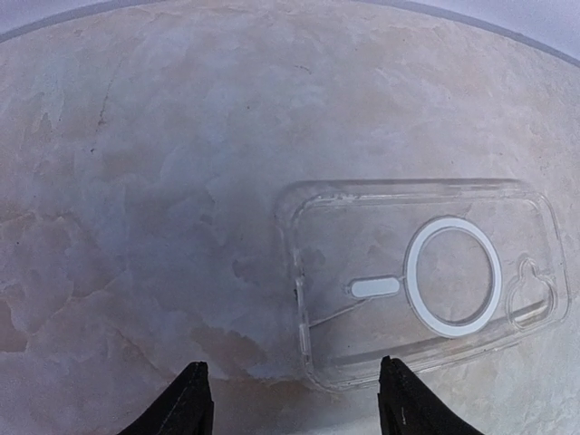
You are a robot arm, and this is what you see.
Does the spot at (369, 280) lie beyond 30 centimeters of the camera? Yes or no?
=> no
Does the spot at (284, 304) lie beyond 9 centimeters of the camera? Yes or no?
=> yes
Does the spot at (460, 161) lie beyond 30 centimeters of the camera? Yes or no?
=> no
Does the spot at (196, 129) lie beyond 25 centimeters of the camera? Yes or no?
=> no
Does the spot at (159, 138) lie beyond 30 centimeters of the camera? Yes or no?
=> no
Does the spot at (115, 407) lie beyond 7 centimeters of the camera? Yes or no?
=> yes
